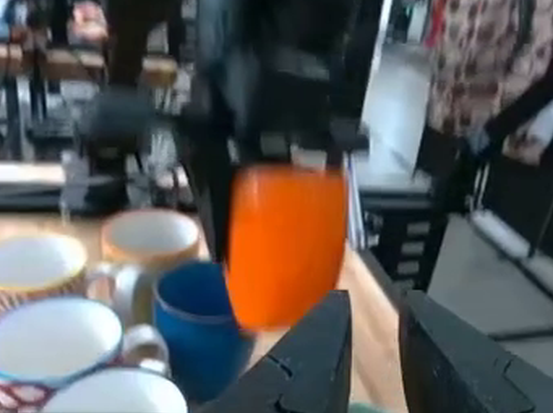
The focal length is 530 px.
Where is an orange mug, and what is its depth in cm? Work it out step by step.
Location: (287, 225)
Edges: (279, 328), (293, 166)
Span in the image = √((293 - 279)² + (328 - 166)²) = 163 px
Real span ≈ 10.5 cm
Depth = focal length × real span / span in the image = 530 × 10.5 / 163 = 34.1 cm
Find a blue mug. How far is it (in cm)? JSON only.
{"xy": [208, 342], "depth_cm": 39.7}
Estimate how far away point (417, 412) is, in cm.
9.1
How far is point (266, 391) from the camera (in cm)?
6.4
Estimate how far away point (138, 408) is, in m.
0.313
